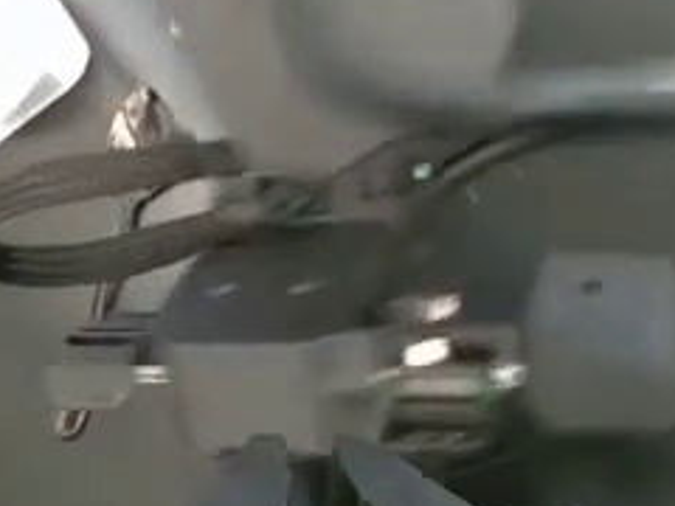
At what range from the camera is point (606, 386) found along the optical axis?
245mm

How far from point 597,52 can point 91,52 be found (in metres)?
0.271

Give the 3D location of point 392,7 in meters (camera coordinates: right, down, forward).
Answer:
(0.010, -0.046, 0.178)

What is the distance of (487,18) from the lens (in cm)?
18.0

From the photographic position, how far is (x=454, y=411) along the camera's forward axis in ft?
0.835

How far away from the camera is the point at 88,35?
0.516 m

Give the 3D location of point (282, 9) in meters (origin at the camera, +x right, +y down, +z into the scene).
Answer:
(-0.011, -0.047, 0.181)

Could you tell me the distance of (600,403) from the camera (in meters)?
0.246

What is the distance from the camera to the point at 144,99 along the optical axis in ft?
1.426

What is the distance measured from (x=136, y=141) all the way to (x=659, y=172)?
0.739 ft

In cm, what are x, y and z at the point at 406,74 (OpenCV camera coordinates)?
(1.2, -3.4, 18.0)

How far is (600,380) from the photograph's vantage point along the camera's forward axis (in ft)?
0.802

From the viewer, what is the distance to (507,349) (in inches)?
10.27

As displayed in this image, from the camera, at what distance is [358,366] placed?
212 millimetres

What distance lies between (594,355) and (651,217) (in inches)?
4.43
